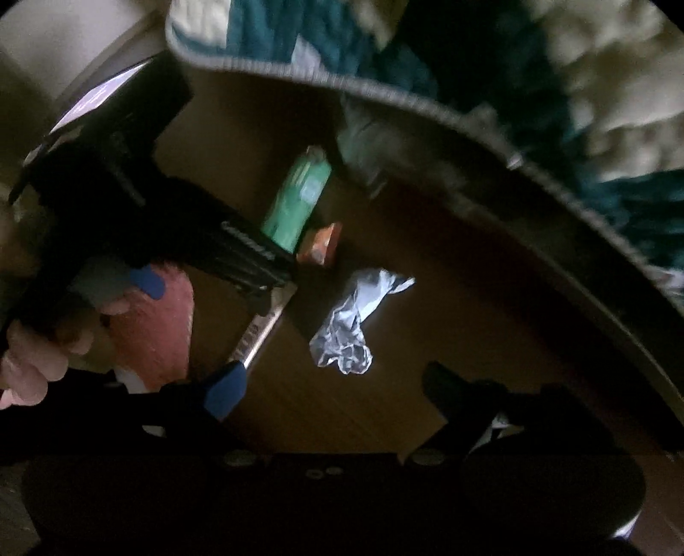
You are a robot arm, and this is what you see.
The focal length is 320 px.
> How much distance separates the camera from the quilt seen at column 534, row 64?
It's about 8.2 centimetres away.
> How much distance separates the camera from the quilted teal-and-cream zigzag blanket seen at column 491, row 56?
It's about 9.6 centimetres away.
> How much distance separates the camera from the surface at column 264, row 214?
It's about 41.3 centimetres away.
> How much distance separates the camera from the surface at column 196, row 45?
It's about 17.5 centimetres away.
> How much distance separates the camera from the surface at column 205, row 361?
It's about 36.9 centimetres away.
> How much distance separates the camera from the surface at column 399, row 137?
It's about 25.8 centimetres away.
